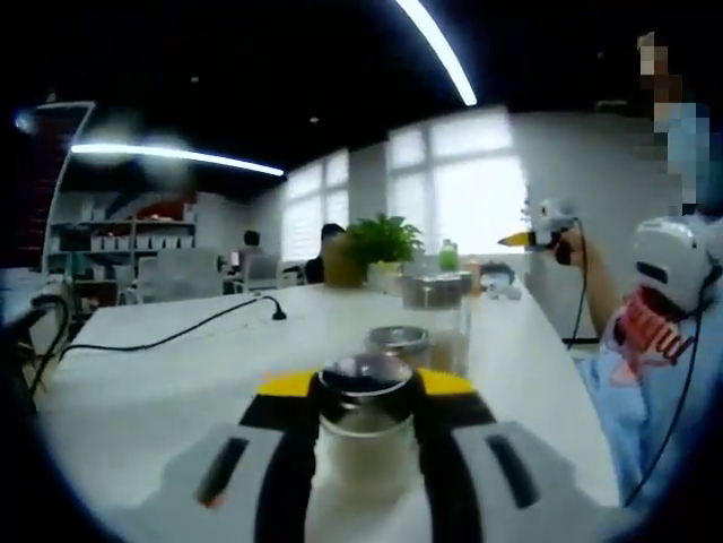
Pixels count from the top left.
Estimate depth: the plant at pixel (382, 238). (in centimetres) Approx. 104.8 cm
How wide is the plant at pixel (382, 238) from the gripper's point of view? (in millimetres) Approx. 349 mm
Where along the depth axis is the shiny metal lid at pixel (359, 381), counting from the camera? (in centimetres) Approx. 9.2 cm
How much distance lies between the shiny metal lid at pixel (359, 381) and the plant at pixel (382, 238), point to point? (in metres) Approx. 0.975 m
